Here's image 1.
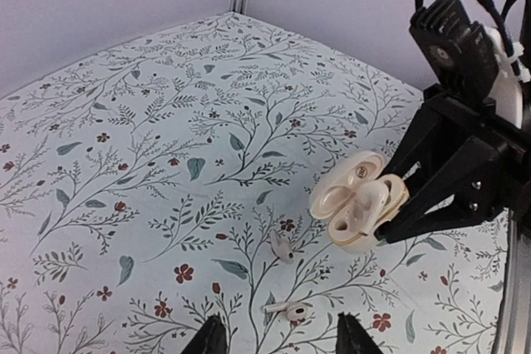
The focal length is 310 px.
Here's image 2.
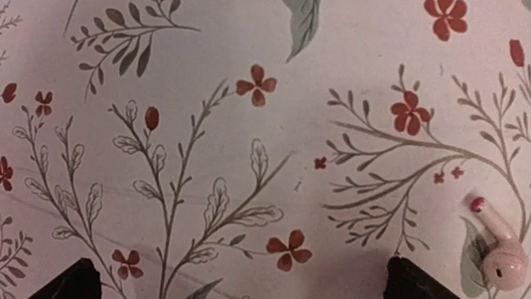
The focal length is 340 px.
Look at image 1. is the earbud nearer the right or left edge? right
